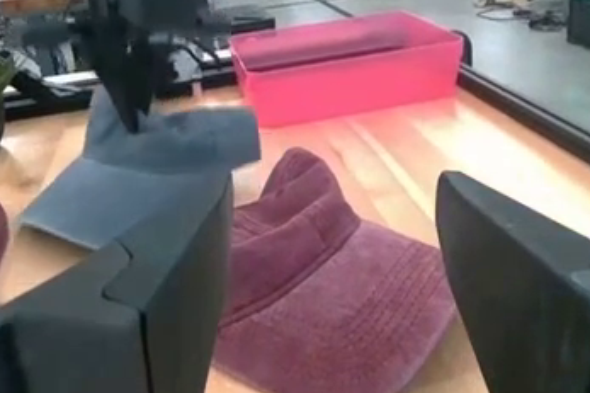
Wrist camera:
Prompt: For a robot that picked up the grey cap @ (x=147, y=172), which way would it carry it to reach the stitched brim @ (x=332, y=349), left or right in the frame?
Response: Right.

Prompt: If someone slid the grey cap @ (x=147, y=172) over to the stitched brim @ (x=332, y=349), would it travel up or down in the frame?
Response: Down.

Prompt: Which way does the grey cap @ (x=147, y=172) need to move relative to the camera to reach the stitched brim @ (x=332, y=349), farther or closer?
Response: Closer.

